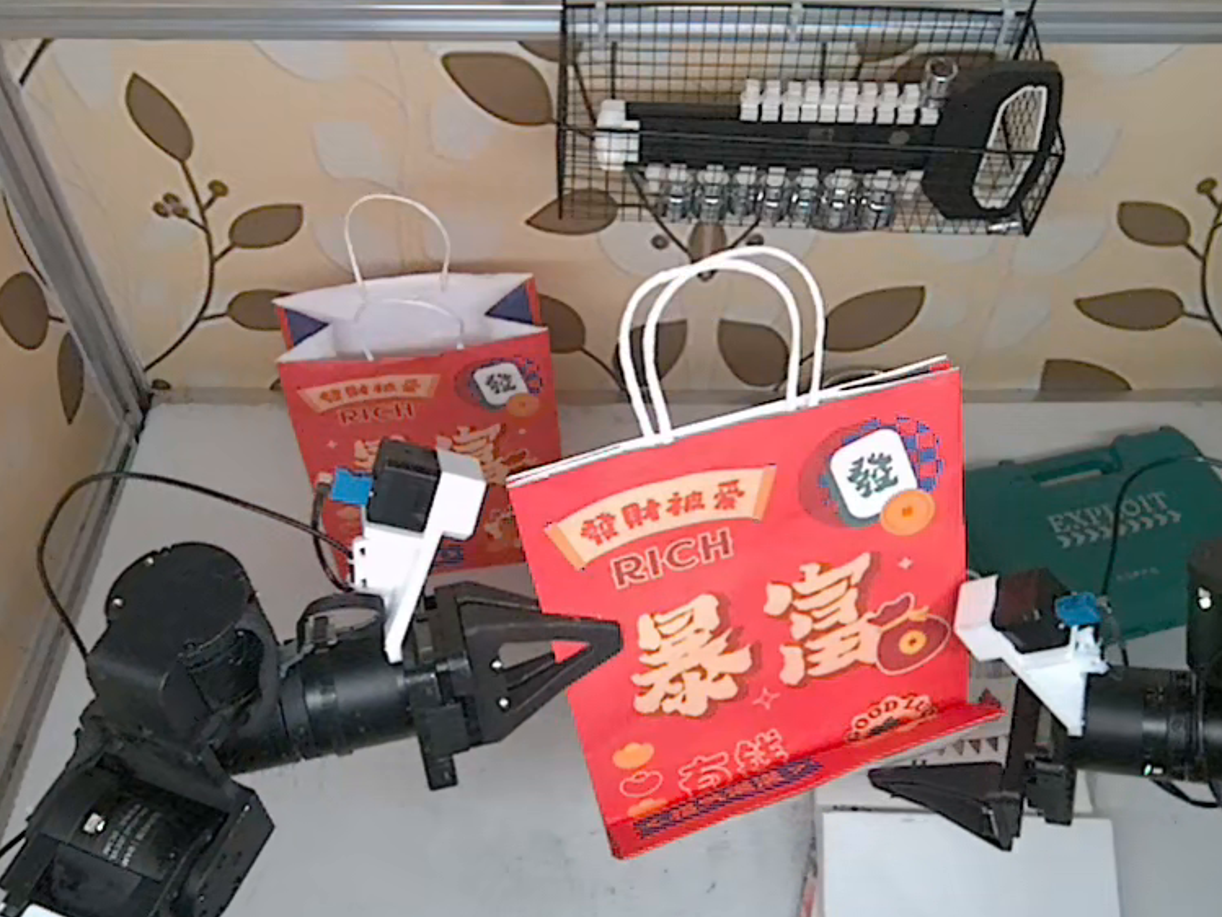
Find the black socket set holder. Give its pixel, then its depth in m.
(986, 141), 0.853 m
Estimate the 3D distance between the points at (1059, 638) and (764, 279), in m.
0.23
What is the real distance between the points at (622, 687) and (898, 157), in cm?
48.6
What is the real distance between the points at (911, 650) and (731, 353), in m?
0.66
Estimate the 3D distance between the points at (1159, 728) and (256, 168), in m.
0.86
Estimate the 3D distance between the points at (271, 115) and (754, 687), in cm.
69.1
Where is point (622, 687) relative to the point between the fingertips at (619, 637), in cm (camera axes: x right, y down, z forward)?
0.2, 2.6, 1.2
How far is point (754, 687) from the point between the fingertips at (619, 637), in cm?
8.4
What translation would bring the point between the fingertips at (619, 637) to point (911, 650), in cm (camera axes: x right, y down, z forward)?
15.1, 1.1, 4.5
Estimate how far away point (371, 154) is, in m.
1.05
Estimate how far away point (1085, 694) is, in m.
0.61
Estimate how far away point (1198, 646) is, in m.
0.58
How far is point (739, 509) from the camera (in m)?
0.56
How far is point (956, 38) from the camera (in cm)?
92.8
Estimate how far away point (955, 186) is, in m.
0.88
